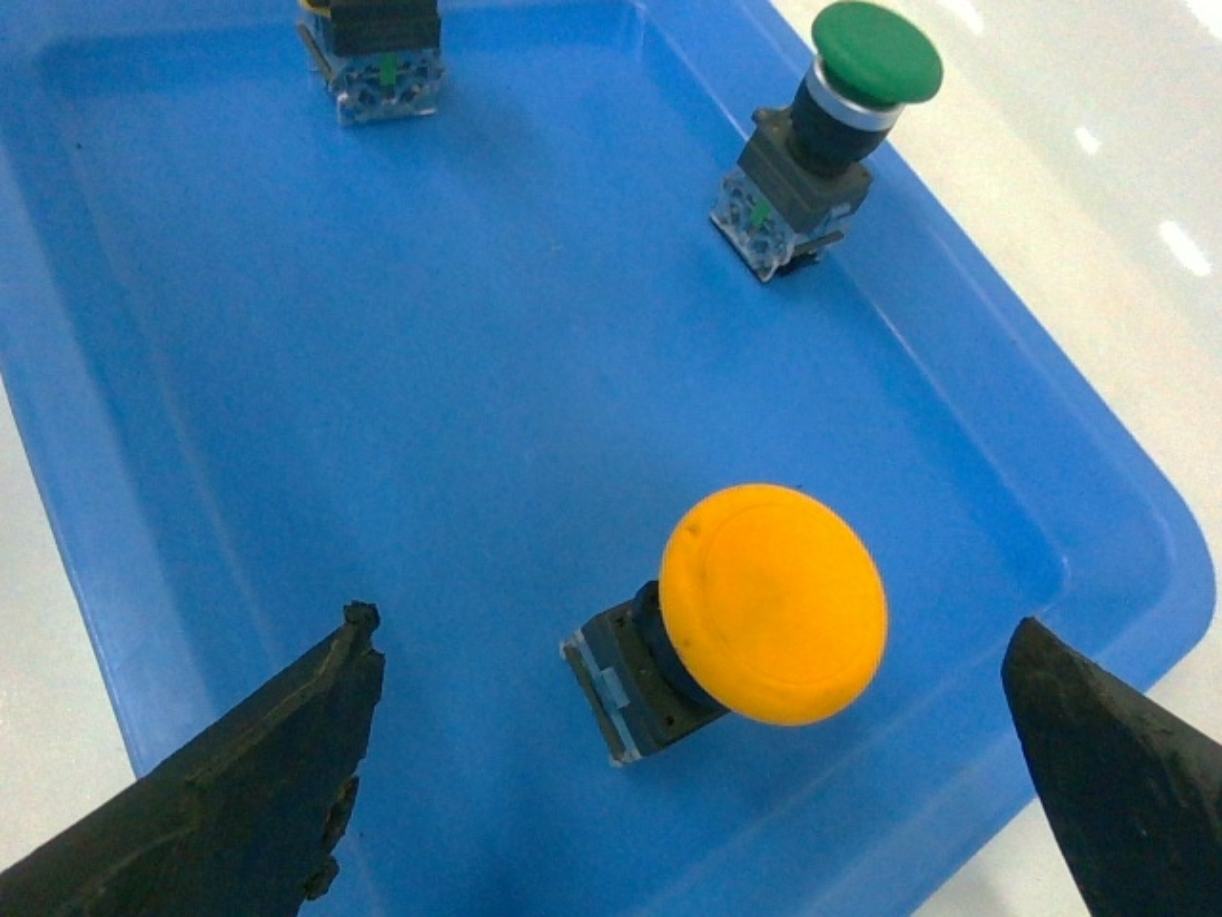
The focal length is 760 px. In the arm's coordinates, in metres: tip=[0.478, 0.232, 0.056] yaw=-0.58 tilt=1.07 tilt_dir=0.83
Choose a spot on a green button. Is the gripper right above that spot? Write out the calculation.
Green button: pixel (881, 62)
Spot straight below the gripper: (667, 663)
Gap right in the image ≈ 0.058 m
Gap up in the image ≈ 0.160 m
Image right, in the arm's axes = (cos(yaw), sin(yaw)) = (cos(-0.58), sin(-0.58)) = (0.836, -0.548)
Image up, in the arm's axes = (-sin(yaw), cos(yaw)) = (0.548, 0.836)
Move = gap right * image right + gap up * image up = 0.058 * (0.836, -0.548) + 0.160 * (0.548, 0.836) = (0.136, 0.102) m
New position = tip + move = (0.478, 0.232) + (0.136, 0.102) = (0.614, 0.334) m
Distance to move = sqrt(0.136^2 + 0.102^2) = 0.170 m
Lined up (within 0.02 m)? 0.170 >= 0.02, so no
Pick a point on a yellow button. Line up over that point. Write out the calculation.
Yellow button: pixel (770, 587)
Spot straight below the gripper: (667, 663)
Gap right in the image ≈ 0.015 m
Gap up in the image ≈ 0.012 m
Image right, in the arm's axes = (cos(yaw), sin(yaw)) = (cos(-0.58), sin(-0.58)) = (0.836, -0.548)
Image up, in the arm's axes = (-sin(yaw), cos(yaw)) = (0.548, 0.836)
Move = gap right * image right + gap up * image up = 0.015 * (0.836, -0.548) + 0.012 * (0.548, 0.836) = (0.019, 0.002) m
New position = tip + move = (0.478, 0.232) + (0.019, 0.002) = (0.497, 0.234) m
Distance to move = sqrt(0.019^2 + 0.002^2) = 0.019 m
Lined up already (within 0.02 m)? 0.019 < 0.02, so yes
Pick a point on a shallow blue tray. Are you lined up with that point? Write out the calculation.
Shallow blue tray: pixel (430, 367)
Spot straight below the gripper: (667, 663)
Gap right in the image ≈ -0.042 m
Gap up in the image ≈ 0.095 m
Image right, in the arm's axes = (cos(yaw), sin(yaw)) = (cos(-0.58), sin(-0.58)) = (0.836, -0.548)
Image up, in the arm's axes = (-sin(yaw), cos(yaw)) = (0.548, 0.836)
Move = gap right * image right + gap up * image up = -0.042 * (0.836, -0.548) + 0.095 * (0.548, 0.836) = (0.017, 0.102) m
New position = tip + move = (0.478, 0.232) + (0.017, 0.102) = (0.495, 0.334) m
Distance to move = sqrt(0.017^2 + 0.102^2) = 0.103 m
Lined up (within 0.02 m)? 0.103 >= 0.02, so no
